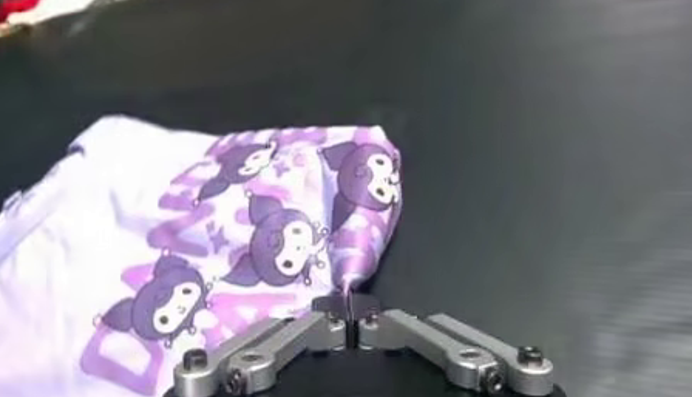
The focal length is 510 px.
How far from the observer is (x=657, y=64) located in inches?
10.12

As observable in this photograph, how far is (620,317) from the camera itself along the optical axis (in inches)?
7.27

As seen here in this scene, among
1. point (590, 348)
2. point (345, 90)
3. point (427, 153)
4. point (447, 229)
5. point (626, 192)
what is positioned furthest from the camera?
point (345, 90)

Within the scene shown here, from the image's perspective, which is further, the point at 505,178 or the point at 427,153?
the point at 427,153

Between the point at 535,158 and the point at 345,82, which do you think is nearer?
the point at 535,158

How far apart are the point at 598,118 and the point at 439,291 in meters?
0.12

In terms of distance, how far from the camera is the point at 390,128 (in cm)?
33.7

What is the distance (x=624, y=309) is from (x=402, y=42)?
279 millimetres

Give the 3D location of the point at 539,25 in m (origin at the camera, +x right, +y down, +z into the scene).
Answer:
(0.124, -0.111, 0.328)

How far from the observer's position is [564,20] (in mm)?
319

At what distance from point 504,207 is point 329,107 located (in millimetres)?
189

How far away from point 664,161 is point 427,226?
107mm

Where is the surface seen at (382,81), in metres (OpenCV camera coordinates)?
(0.027, -0.089, 0.383)

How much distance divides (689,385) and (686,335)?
0.02 m

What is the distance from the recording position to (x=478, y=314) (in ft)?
0.70

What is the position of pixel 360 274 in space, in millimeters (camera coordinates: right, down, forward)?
(7, 37, 249)

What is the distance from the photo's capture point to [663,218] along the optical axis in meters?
0.20

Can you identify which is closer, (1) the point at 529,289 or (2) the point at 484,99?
(1) the point at 529,289

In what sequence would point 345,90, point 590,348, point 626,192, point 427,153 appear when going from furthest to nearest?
point 345,90 > point 427,153 > point 626,192 > point 590,348

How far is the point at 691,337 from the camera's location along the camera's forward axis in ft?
0.56

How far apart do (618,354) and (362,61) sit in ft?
1.00

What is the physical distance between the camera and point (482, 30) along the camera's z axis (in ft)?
1.18

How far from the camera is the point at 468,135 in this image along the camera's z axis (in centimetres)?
29.4
